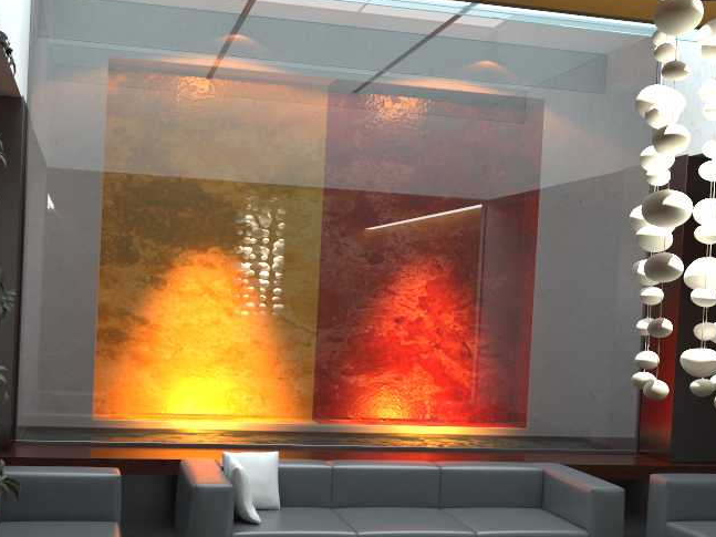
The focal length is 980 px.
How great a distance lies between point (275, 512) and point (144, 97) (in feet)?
10.4

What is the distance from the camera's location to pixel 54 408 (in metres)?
6.99

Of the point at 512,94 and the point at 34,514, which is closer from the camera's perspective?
the point at 34,514

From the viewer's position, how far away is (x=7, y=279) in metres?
6.47

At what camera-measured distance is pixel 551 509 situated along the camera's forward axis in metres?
6.66

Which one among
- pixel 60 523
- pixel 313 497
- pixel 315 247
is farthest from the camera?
pixel 315 247

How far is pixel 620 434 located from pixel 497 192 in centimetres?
226

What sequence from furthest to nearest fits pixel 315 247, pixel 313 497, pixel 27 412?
pixel 315 247, pixel 27 412, pixel 313 497

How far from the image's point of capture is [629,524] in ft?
25.2

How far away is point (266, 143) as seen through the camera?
744 cm

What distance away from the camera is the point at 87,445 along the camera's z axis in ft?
23.0

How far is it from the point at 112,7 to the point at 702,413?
5469 mm

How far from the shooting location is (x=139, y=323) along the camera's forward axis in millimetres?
7169

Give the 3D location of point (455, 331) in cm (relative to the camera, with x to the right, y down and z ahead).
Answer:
(77, 50, 782)

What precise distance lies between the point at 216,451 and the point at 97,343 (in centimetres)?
117

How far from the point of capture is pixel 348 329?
7587mm

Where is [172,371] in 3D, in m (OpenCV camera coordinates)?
(-1.39, 0.77, 7.22)

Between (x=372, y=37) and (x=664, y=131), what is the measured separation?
487 centimetres

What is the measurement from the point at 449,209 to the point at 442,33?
1.37 m

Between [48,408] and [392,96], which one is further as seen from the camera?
[392,96]

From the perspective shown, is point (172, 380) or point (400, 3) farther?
point (172, 380)

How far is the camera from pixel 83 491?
562cm

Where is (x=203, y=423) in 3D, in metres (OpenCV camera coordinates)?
(-1.16, 1.16, 7.28)
